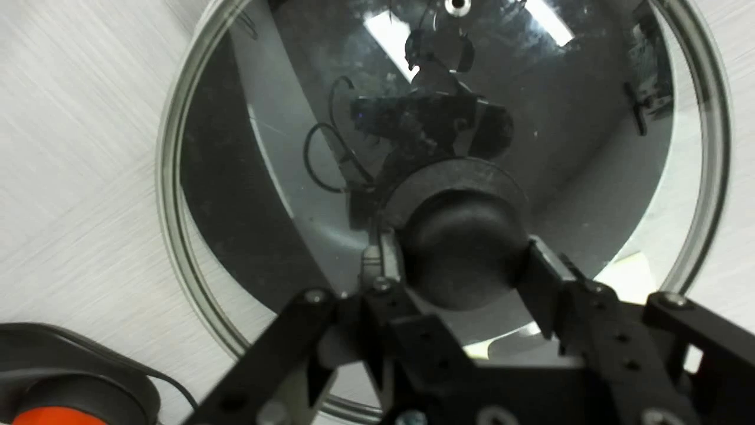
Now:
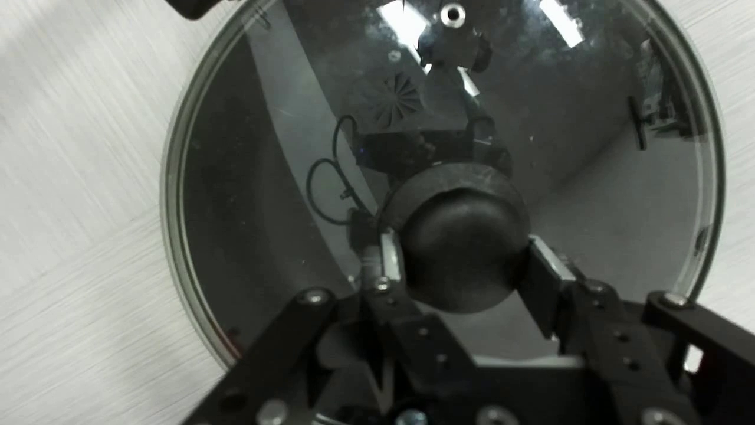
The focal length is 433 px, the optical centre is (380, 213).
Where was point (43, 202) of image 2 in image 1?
[51, 148]
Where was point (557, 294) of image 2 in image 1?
on the gripper
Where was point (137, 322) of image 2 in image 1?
[160, 245]
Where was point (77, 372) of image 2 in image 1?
[119, 285]
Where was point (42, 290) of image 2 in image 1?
[71, 223]
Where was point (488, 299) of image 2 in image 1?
moved
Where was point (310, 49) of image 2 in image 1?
[272, 28]
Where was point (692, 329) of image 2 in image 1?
on the gripper
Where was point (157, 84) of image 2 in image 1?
[131, 28]
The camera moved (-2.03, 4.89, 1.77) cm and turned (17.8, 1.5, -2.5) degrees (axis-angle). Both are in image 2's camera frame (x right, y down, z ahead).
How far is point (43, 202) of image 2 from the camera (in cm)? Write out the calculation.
Same point in image 1: (51, 148)
Lens distortion: small
With the camera's turn undone = (51, 148) rotated by (-17.8, -1.5, 2.5) degrees = (34, 269)
Disparity in y = 269 - 202 = 67 px
Pixels from centre = 269 - 213 = 56 px
Depth = (focal length · move down - pixels from centre · move ahead) / disparity = (433 · 4.89 - 56 · 1.77) / 67 = (2117.37 - 99.12) / 67 = 2018.25 / 67 = 30.1 cm
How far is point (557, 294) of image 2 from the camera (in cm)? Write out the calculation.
Same point in image 1: it moves with the camera, so can't triangulate
Estimated depth ≈ 13.3 cm
